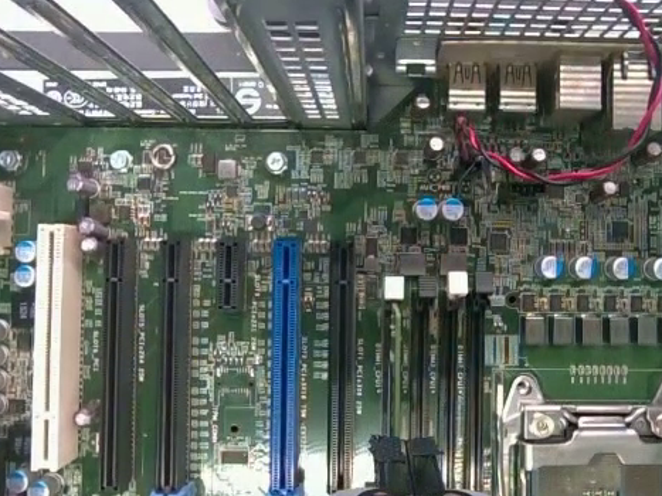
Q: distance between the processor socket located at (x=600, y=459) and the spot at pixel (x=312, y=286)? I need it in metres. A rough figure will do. 0.12
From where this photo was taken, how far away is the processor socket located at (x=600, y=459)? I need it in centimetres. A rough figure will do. 20
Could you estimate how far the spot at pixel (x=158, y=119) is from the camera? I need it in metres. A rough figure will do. 0.21
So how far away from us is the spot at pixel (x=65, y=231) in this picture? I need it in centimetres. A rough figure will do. 20
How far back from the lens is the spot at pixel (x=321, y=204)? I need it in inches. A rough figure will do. 8
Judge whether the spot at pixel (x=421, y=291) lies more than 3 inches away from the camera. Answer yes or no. Yes
